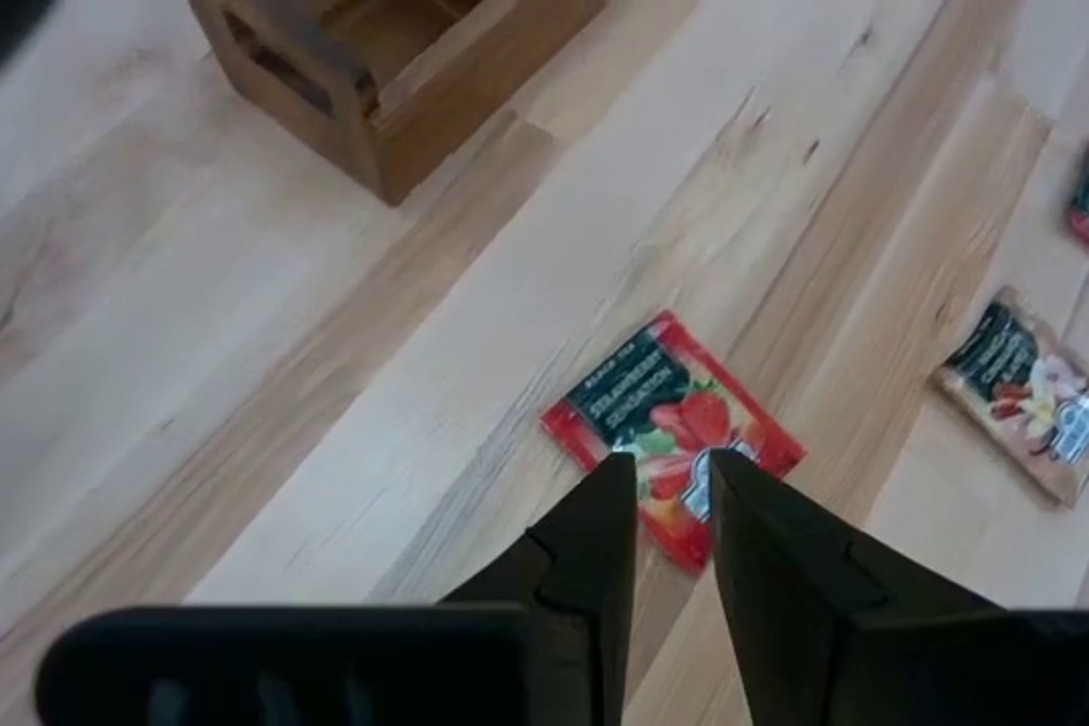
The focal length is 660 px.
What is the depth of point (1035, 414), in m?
0.265
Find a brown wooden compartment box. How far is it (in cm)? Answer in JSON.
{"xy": [432, 63], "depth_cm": 20.9}
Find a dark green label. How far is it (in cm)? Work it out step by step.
Position in the image: (997, 355)
Opposite edges: (973, 333), (1027, 382)
Span in pixels = √((1027 - 973)² + (382 - 333)²) = 73 px
Actual span ≈ 2.9 cm
Distance = focal length · actual span / span in pixels = 660 · 2.9 / 73 = 26.2 cm
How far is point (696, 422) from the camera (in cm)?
23.8
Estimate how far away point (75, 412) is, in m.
0.204
